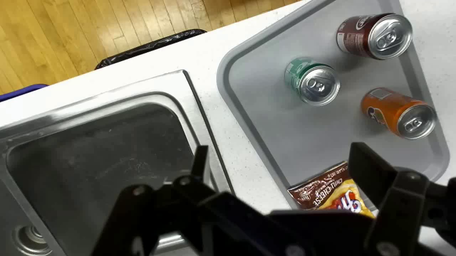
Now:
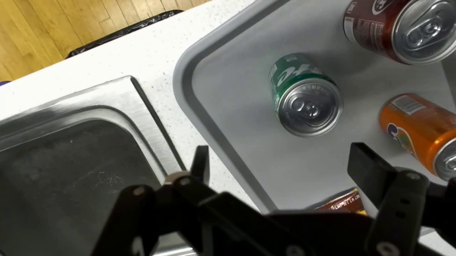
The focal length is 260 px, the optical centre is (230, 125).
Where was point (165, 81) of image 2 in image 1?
[209, 74]
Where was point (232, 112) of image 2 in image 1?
[256, 99]
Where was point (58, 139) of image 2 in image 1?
[99, 129]
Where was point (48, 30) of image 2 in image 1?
[65, 44]
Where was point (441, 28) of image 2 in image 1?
[396, 37]
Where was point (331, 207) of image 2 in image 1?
[327, 175]
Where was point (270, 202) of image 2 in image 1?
[281, 173]
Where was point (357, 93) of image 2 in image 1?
[346, 87]
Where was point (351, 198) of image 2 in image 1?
[342, 168]
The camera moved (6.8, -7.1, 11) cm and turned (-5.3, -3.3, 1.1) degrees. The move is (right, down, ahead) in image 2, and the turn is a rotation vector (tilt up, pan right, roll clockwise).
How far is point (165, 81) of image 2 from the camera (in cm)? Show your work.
Same point in image 1: (209, 74)
Lens distortion: small
Corrected for the turn = (209, 74) rotated by (5.3, 3.3, -1.1) degrees = (222, 49)
Parallax in x = 222 − 165 = 57 px
Pixels from centre = 222 − 230 = -8 px
Depth = (focal length × move right − pixels from centre × move ahead) ÷ parallax = (260 × 6.8 − (-8) × 11) ÷ 57 = (1768 − (-88)) ÷ 57 = 1856 ÷ 57 = 32.6 cm
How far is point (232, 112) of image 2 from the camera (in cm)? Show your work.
Same point in image 1: (256, 99)
Lens distortion: small
Corrected for the turn = (256, 99) rotated by (5.3, 3.3, -1.1) degrees = (271, 73)
Parallax in x = 271 − 232 = 39 px
Pixels from centre = 271 − 230 = 41 px
Depth = (focal length × move right − pixels from centre × move ahead) ÷ parallax = (260 × 6.8 − 41 × 11) ÷ 39 = (1768 − 451) ÷ 39 = 1317 ÷ 39 = 33.8 cm
